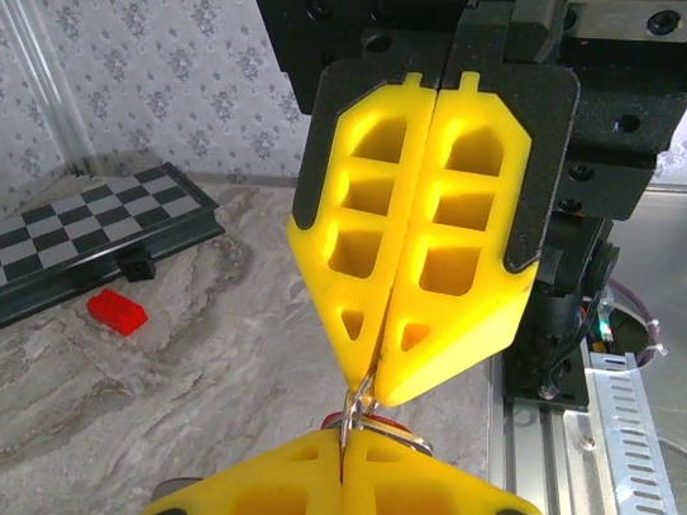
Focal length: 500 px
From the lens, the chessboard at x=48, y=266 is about 564mm away.
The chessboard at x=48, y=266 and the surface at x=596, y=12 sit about 606mm from each other.
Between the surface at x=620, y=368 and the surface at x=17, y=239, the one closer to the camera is the surface at x=620, y=368.
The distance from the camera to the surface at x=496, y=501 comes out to 64mm.
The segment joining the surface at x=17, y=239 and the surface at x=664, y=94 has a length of 696mm.
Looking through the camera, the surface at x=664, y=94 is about 117mm away.
